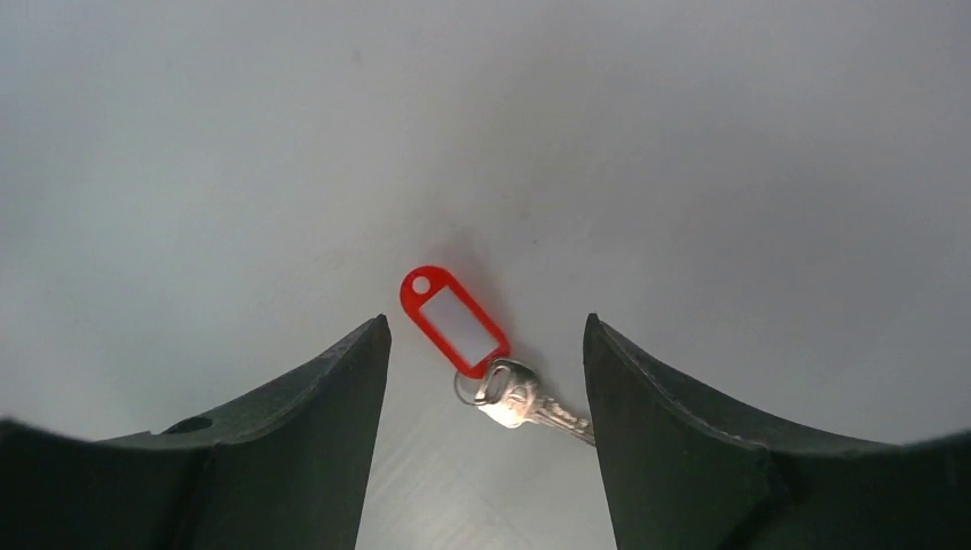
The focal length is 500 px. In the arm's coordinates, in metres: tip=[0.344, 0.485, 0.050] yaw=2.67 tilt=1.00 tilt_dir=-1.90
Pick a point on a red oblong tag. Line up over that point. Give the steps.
Red oblong tag: pixel (454, 321)
Where the gripper would land: (505, 328)
Offset right in the image ≈ -0.018 m
Offset up in the image ≈ 0.003 m
Image right, in the arm's axes = (cos(yaw), sin(yaw)) = (cos(2.67), sin(2.67)) = (-0.891, 0.454)
Image up, in the arm's axes = (-sin(yaw), cos(yaw)) = (-0.454, -0.891)
Move = offset right * image right + offset up * image up = -0.018 * (-0.891, 0.454) + 0.003 * (-0.454, -0.891) = (0.015, -0.011) m
New position = tip + move = (0.344, 0.485) + (0.015, -0.011) = (0.359, 0.474) m
Length of the move = sqrt(0.015^2 + (-0.011)^2) = 0.019 m
Lined up before moving (within 0.02 m)? 0.019 < 0.02, so yes
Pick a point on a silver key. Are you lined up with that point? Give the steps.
Silver key: pixel (521, 398)
Where the gripper would land: (505, 328)
Offset right in the image ≈ 0.006 m
Offset up in the image ≈ -0.025 m
Image right, in the arm's axes = (cos(yaw), sin(yaw)) = (cos(2.67), sin(2.67)) = (-0.891, 0.454)
Image up, in the arm's axes = (-sin(yaw), cos(yaw)) = (-0.454, -0.891)
Move = offset right * image right + offset up * image up = 0.006 * (-0.891, 0.454) + (-0.025) * (-0.454, -0.891) = (0.006, 0.025) m
New position = tip + move = (0.344, 0.485) + (0.006, 0.025) = (0.350, 0.510) m
Length of the move = sqrt(0.006^2 + 0.025^2) = 0.026 m
Lined up (within 0.02 m)? 0.026 >= 0.02, so no
